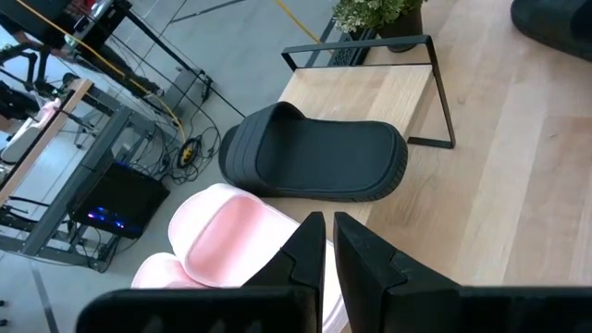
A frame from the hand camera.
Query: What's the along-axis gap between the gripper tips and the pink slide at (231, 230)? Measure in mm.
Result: 155 mm.
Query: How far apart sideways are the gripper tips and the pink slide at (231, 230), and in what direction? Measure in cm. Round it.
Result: 8 cm left.
